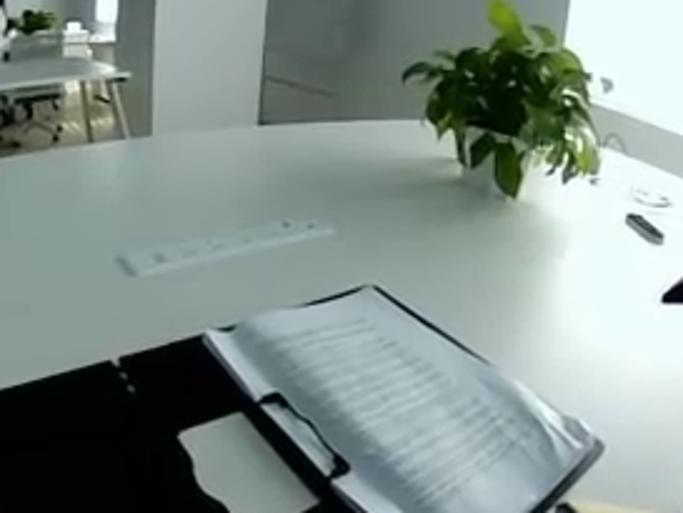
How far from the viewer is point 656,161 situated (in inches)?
82.32

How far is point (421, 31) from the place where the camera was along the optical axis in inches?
113.71

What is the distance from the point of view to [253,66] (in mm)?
3061

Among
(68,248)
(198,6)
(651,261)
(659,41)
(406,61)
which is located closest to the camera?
(68,248)

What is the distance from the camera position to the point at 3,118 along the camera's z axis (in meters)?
3.679

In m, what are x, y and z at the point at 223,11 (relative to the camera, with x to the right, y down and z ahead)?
(-0.644, -1.423, 2.759)

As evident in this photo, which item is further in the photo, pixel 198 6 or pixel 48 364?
pixel 198 6

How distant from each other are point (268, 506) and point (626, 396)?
37.3cm

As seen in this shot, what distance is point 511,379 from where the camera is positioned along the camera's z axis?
1.505ft

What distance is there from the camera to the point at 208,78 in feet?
9.511

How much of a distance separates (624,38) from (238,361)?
8.165 feet

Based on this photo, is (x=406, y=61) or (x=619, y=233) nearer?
(x=619, y=233)

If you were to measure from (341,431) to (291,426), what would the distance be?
1.47 inches

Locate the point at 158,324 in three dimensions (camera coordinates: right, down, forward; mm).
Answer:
(-175, 65, 483)

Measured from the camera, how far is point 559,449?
0.375 metres

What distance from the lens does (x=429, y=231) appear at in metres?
0.784

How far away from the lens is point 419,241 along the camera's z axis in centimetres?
74.8

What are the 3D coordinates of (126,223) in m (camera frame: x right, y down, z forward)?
(-0.294, -0.047, 0.682)

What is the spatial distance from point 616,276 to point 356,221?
1.365 feet

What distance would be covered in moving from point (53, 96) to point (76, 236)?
3810 mm

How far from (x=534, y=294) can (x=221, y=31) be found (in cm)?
271.3

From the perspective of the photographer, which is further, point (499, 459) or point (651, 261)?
point (651, 261)

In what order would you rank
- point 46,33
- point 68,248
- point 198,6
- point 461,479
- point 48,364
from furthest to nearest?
point 46,33, point 198,6, point 68,248, point 48,364, point 461,479
